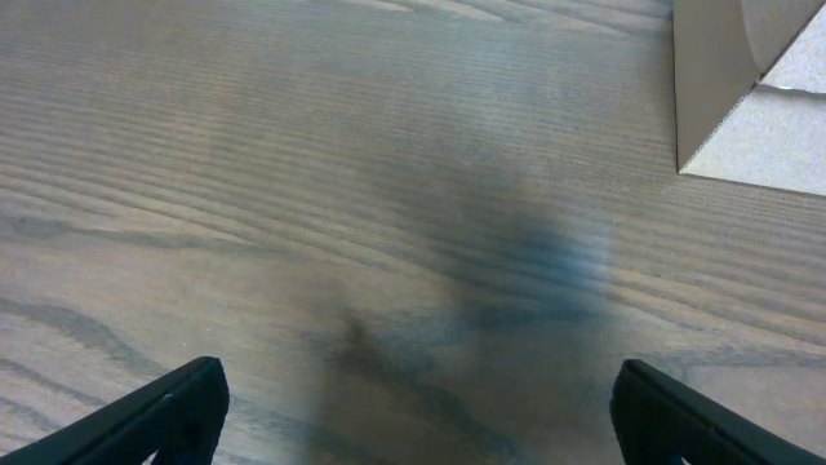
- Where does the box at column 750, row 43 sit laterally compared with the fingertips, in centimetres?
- 13.0 centimetres right to line up with the box at column 750, row 43.
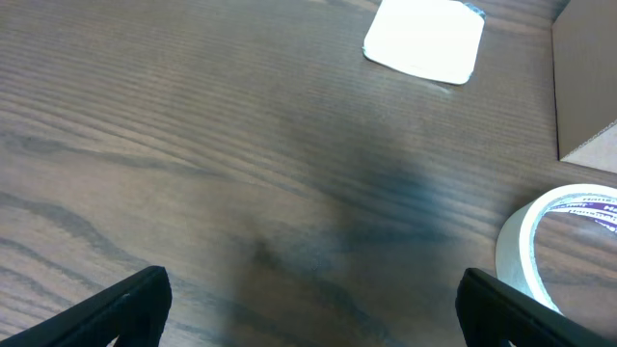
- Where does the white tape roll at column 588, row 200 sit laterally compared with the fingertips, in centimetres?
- 15.3 centimetres right to line up with the white tape roll at column 588, row 200.
